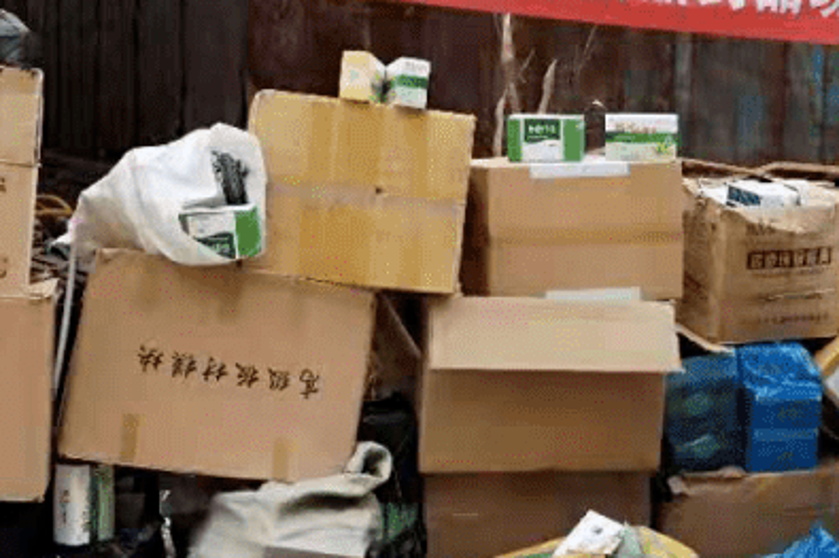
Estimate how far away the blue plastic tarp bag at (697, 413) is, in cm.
599.2
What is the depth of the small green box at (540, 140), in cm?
580.5
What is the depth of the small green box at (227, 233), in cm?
518.8
